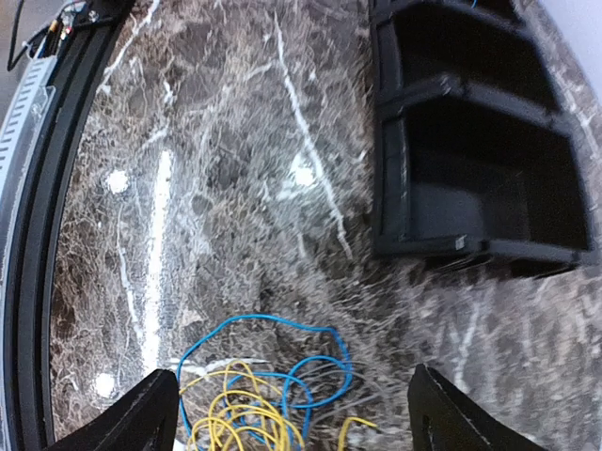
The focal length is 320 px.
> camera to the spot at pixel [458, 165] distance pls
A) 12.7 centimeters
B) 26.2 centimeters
B) 26.2 centimeters
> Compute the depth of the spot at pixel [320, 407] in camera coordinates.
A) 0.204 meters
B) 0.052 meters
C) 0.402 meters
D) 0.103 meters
A) 0.204 meters
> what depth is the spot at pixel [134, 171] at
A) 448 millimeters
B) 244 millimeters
B) 244 millimeters
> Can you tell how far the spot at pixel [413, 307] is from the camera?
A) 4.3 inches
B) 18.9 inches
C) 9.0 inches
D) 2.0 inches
C) 9.0 inches
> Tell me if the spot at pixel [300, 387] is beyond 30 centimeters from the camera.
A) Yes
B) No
B) No
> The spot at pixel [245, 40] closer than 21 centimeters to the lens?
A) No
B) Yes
A) No
